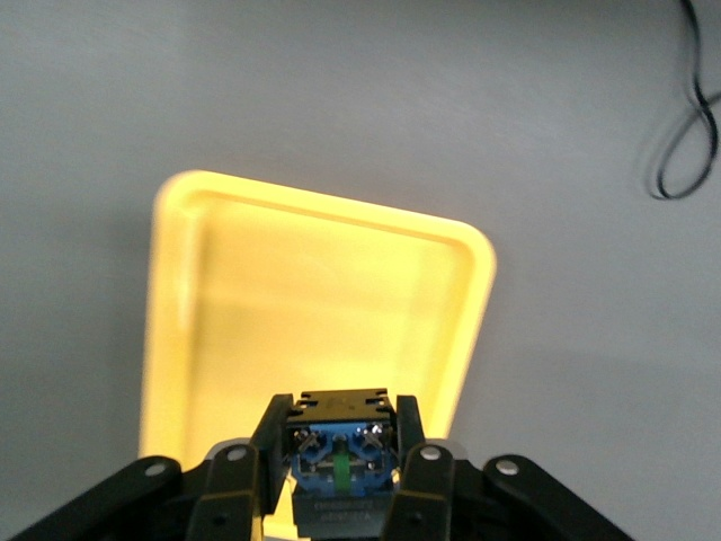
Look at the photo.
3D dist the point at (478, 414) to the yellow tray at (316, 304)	19 centimetres.
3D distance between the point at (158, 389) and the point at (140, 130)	22 centimetres.
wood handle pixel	No wood handle in view.
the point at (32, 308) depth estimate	39 centimetres.
